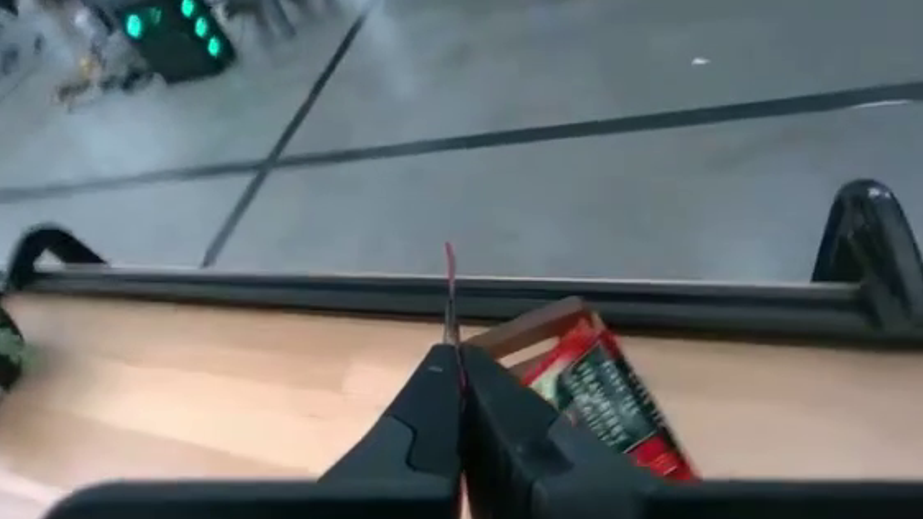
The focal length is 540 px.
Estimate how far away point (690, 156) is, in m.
1.51
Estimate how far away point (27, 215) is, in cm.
305.0
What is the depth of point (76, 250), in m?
0.55
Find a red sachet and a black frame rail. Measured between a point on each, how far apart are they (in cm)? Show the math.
Red sachet: pixel (583, 378), depth: about 20.6 cm
Black frame rail: pixel (867, 303), depth: about 21.8 cm
Gap in the image plane: about 12.5 cm
Depth gap = 21.8 - 20.6 = 1.2 cm
Distance = sqrt(gap in the image plane^2 + depth gap^2) = sqrt(12.5^2 + 1.2^2) = 12.6 cm
